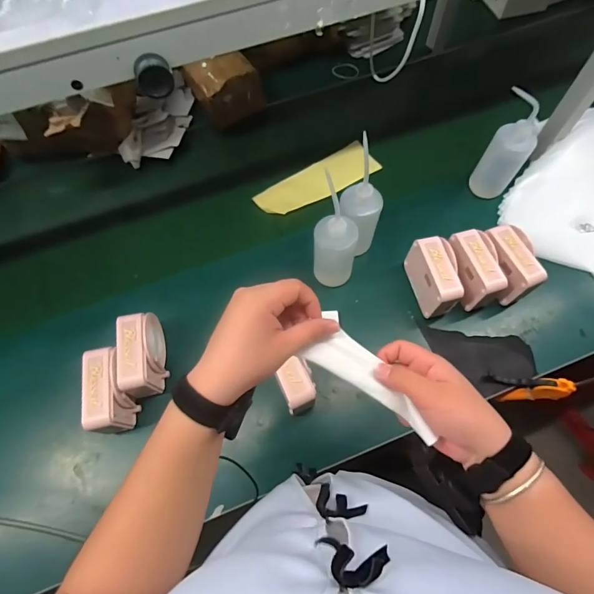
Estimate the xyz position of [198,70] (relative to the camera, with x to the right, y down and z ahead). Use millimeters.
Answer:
(-222, -508, 836)

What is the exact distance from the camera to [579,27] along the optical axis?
0.866 metres

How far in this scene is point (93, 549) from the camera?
313mm

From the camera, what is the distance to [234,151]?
886mm

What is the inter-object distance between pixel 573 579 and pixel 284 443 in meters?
0.421

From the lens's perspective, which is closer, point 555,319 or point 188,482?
point 188,482

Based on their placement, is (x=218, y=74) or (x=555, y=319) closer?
(x=555, y=319)

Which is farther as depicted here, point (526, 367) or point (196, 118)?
point (196, 118)

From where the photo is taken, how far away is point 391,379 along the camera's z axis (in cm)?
35.5

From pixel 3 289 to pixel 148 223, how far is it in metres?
0.403

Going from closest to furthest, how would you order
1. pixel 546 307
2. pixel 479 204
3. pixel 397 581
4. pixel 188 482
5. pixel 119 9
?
pixel 397 581
pixel 188 482
pixel 119 9
pixel 546 307
pixel 479 204

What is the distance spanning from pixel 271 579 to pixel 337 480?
14.8cm

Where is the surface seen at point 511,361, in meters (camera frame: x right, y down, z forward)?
(0.380, 0.114, 0.658)

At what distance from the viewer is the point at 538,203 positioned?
2.597 feet

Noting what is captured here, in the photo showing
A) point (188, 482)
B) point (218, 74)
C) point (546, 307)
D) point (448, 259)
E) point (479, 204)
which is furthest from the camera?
point (218, 74)

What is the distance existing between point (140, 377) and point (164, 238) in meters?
0.383

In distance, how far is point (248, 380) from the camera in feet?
1.063

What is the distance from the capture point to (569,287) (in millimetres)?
731

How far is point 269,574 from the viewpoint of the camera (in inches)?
9.10

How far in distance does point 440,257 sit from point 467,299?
0.330ft

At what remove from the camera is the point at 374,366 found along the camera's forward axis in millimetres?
366

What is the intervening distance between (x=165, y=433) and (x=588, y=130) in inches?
40.25

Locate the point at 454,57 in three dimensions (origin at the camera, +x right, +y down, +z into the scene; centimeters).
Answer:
(41.3, -62.9, 97.6)
